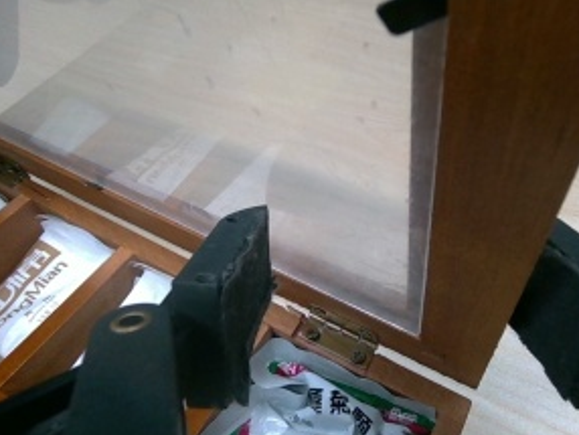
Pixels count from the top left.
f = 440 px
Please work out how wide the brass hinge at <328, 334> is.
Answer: 1.2cm.
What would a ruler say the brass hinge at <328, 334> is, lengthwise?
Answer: 2.5cm.
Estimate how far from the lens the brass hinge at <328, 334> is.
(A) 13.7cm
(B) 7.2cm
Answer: A
